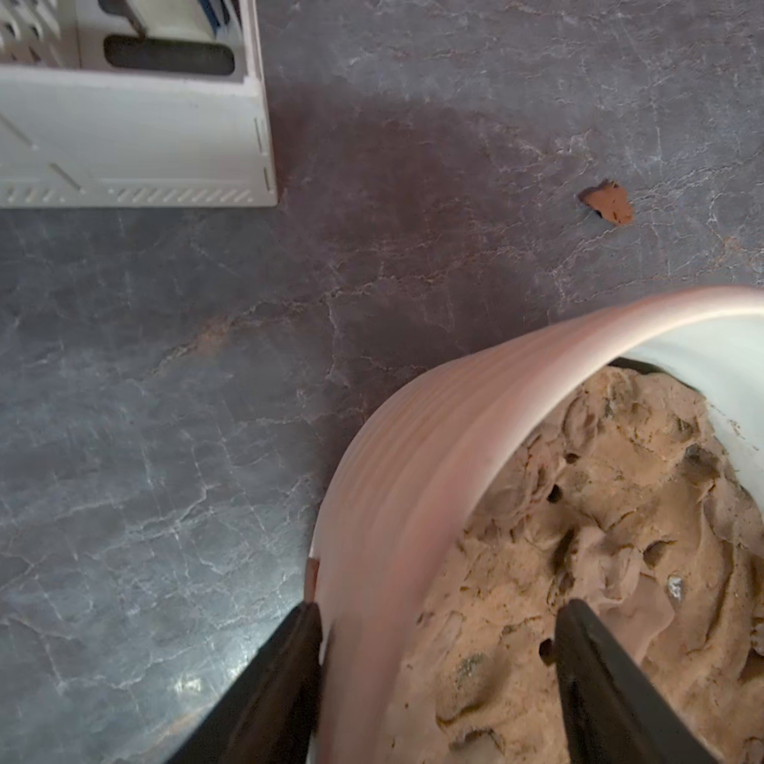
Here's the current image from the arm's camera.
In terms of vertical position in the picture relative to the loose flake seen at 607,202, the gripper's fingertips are further down.
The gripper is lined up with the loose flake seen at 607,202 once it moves 4.5 in right and 2.2 in up.
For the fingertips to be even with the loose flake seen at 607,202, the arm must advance 9.9 in.
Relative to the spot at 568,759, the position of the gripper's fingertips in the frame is higher.
